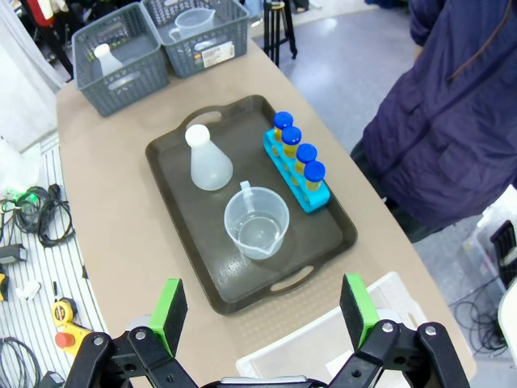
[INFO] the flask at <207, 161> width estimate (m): 0.064
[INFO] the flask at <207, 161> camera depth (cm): 49.6
